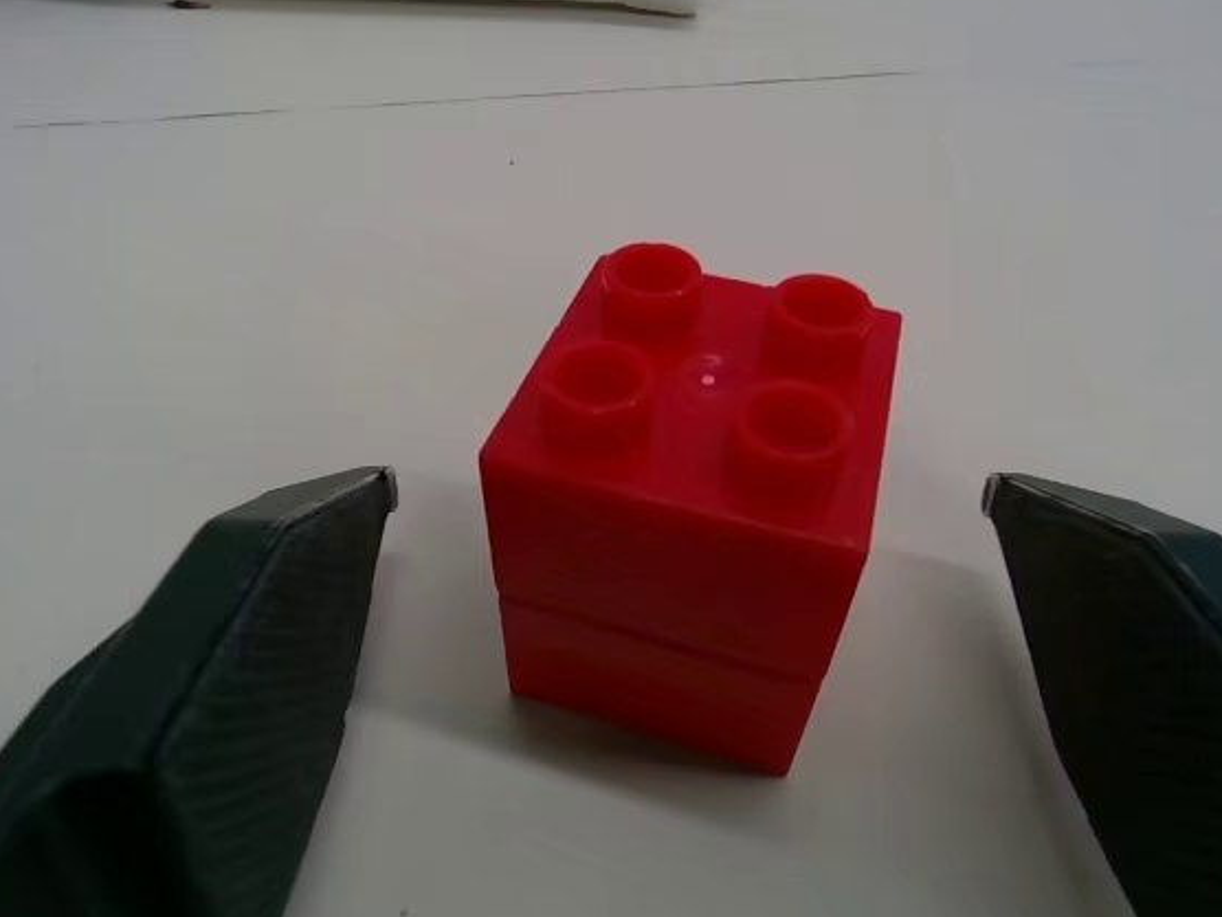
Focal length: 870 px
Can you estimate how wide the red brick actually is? About 0.032 meters.
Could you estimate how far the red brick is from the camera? About 0.068 meters.
